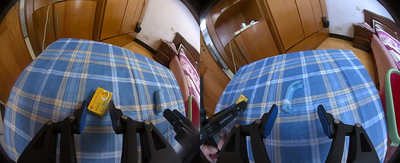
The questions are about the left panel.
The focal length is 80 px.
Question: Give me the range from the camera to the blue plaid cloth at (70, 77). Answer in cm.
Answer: About 15.2 cm.

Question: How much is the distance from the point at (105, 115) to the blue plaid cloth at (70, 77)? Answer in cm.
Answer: About 10.1 cm.

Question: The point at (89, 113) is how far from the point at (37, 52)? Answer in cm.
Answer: About 99.5 cm.

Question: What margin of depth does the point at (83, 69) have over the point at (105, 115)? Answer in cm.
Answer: About 4.9 cm.

